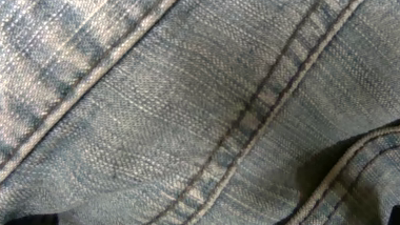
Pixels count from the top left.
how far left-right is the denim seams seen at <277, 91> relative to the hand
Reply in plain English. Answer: Best guess: 0.014 m right.
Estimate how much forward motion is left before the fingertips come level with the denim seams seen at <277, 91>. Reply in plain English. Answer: 0.012 m forward.
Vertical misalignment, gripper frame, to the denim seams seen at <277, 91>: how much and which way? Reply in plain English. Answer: Jog 0.035 m up.
